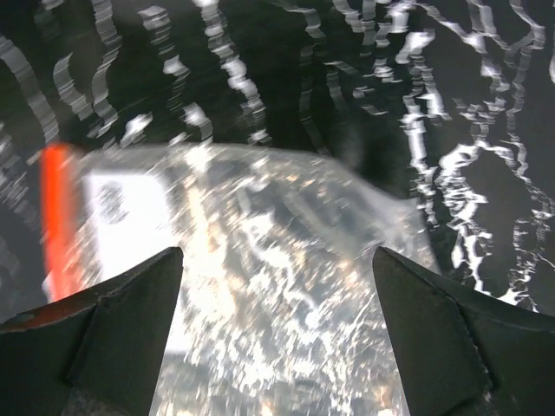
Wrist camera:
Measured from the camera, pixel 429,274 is 11.0 cm away.
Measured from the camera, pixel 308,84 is 21.8 cm away.
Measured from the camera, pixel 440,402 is 9.0 cm away.
